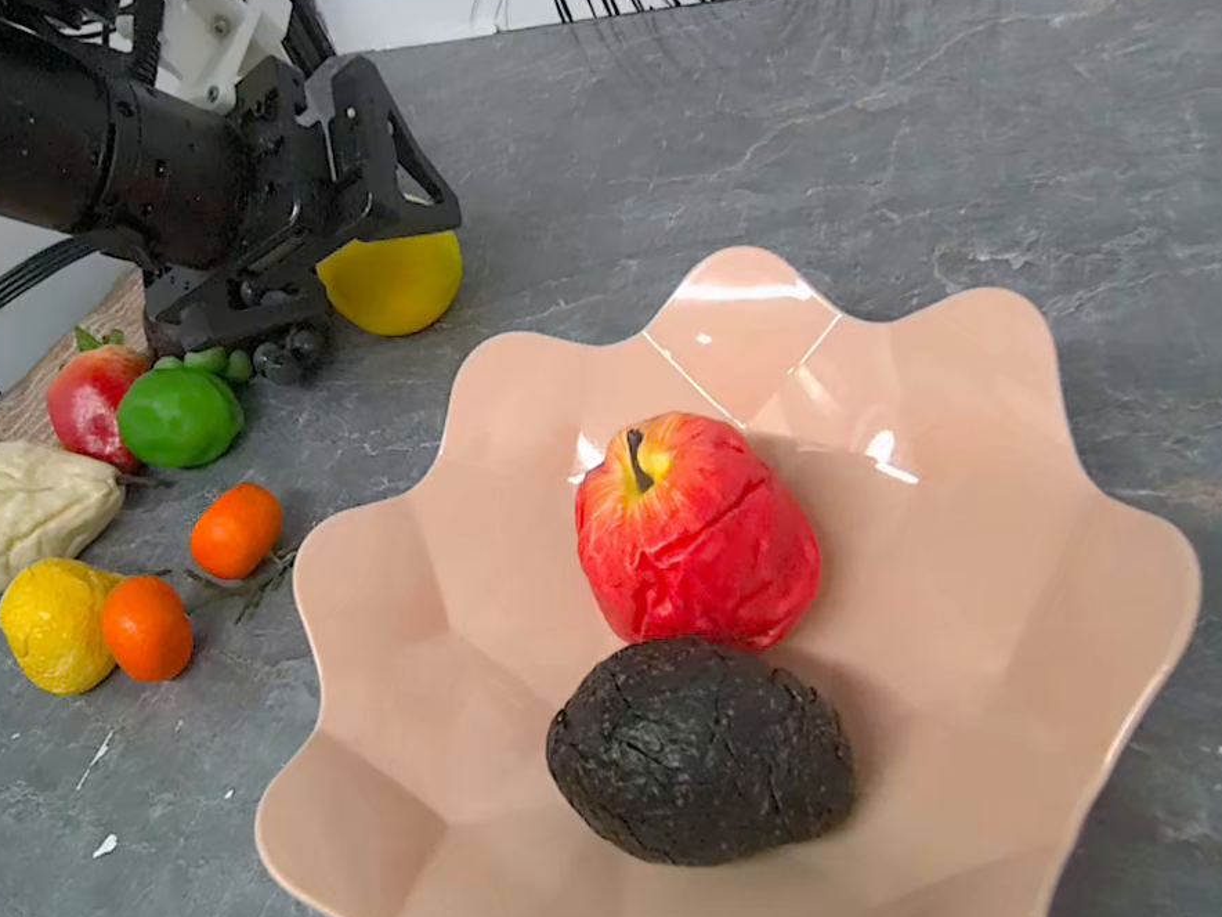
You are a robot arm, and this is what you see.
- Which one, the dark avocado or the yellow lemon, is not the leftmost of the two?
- the dark avocado
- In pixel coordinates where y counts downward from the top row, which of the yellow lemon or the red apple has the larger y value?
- the red apple
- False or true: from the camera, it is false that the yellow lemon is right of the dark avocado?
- true
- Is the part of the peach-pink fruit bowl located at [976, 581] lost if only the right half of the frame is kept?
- no
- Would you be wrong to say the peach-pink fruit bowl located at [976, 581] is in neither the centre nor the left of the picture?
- no
